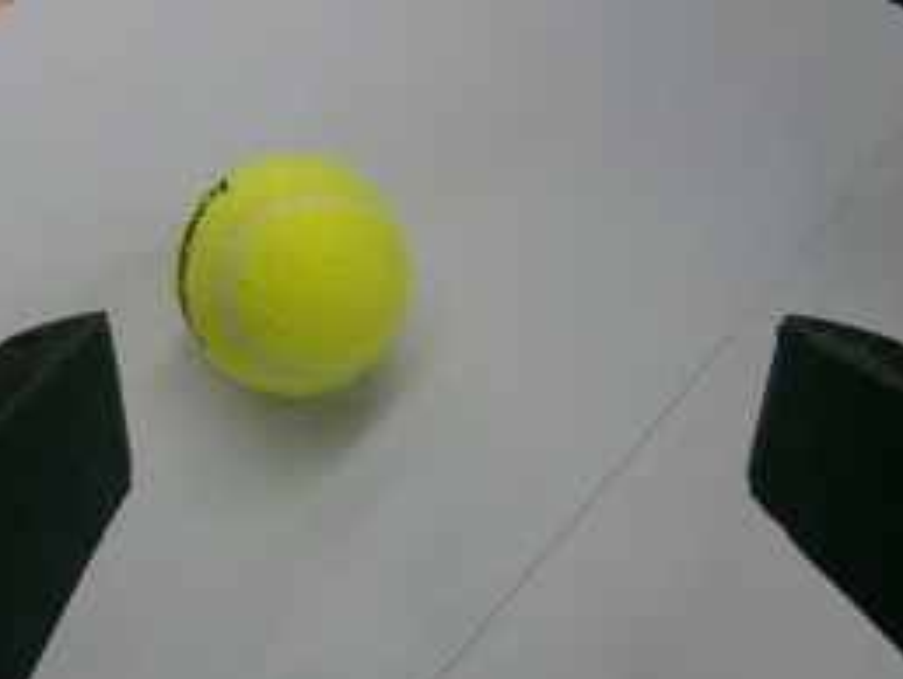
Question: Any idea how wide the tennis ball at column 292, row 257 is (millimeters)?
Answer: 61 millimeters

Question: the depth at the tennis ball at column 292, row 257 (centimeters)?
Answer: 18.8 centimeters

